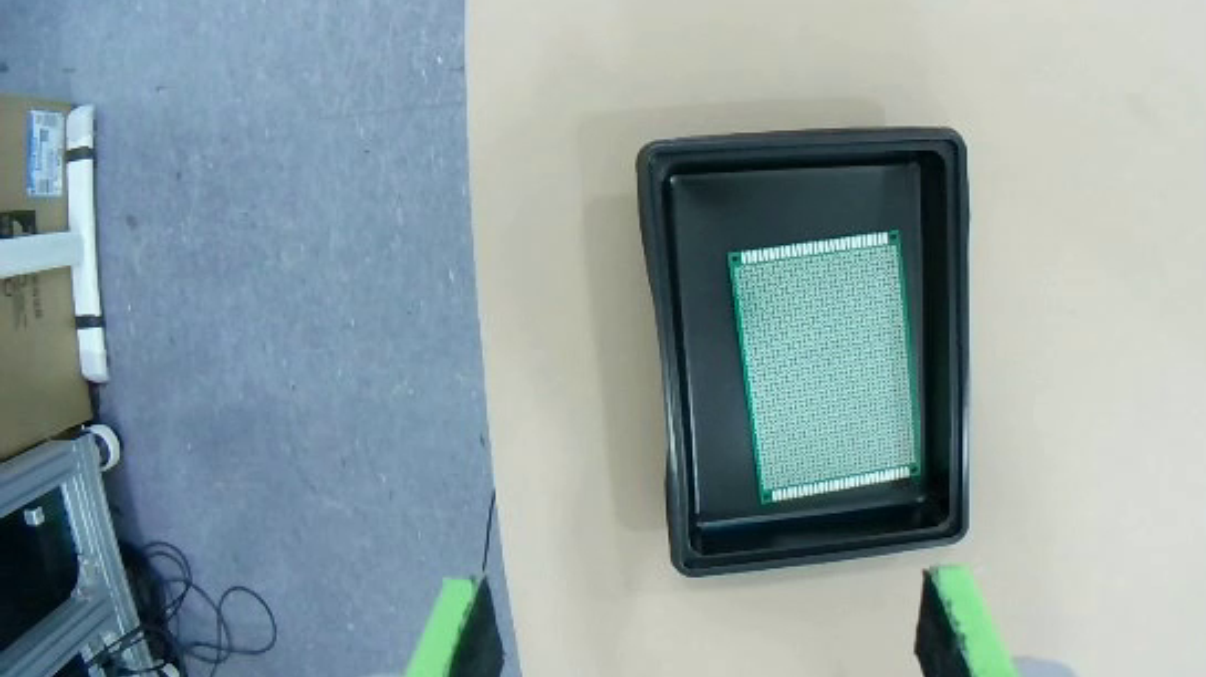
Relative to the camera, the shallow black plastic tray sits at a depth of 0.34 metres.
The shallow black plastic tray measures 0.13 metres across.
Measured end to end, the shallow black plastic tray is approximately 0.19 metres.
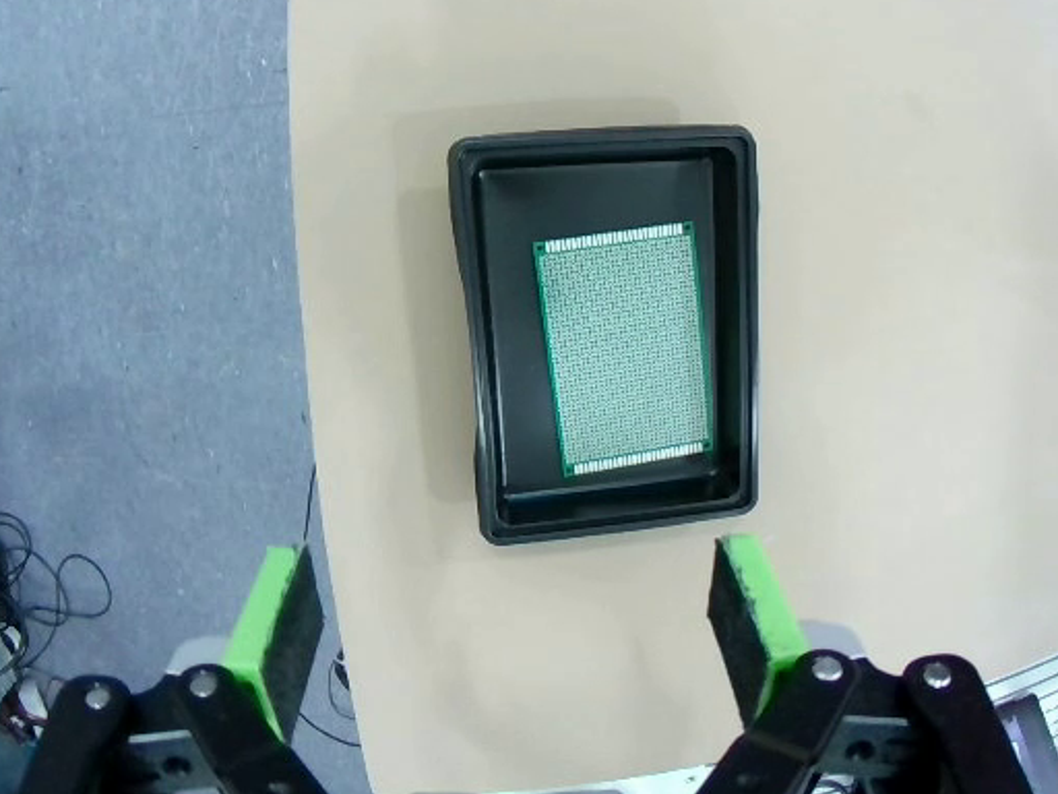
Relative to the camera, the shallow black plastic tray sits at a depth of 0.34 metres.
